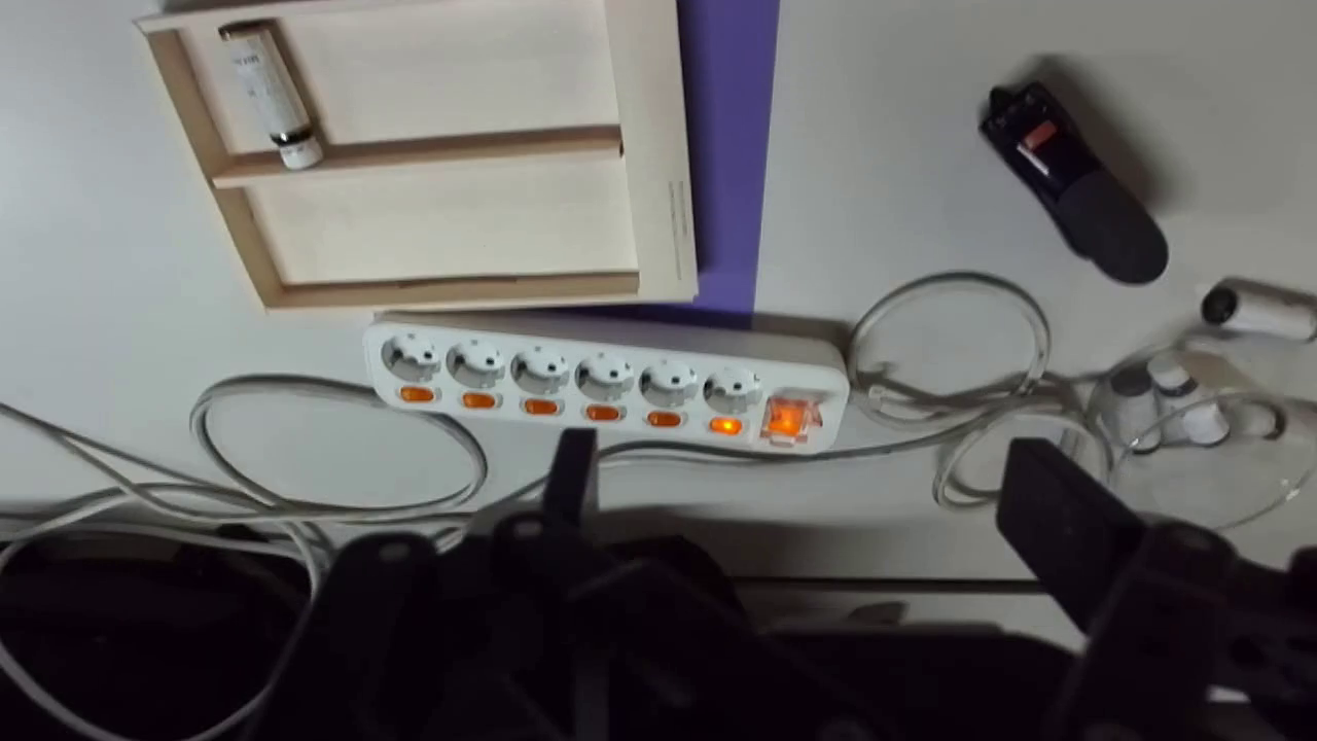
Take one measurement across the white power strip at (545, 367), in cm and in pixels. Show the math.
Real size: about 31.4 cm
Opposite edges: (364, 348), (847, 401)
Size in pixels = sqrt((847 - 364)^2 + (401 - 348)^2) = 486 px
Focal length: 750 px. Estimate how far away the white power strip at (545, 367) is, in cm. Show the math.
Depth = focal length * real size / size in pixels = 750 * 31.4 / 486 = 48.5 cm
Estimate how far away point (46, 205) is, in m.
0.471
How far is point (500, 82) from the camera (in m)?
0.417
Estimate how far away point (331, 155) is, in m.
0.444
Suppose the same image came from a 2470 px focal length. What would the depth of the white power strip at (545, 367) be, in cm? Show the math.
Depth = focal length * real size / size in pixels = 2470 * 31.4 / 486 = 159.6 cm
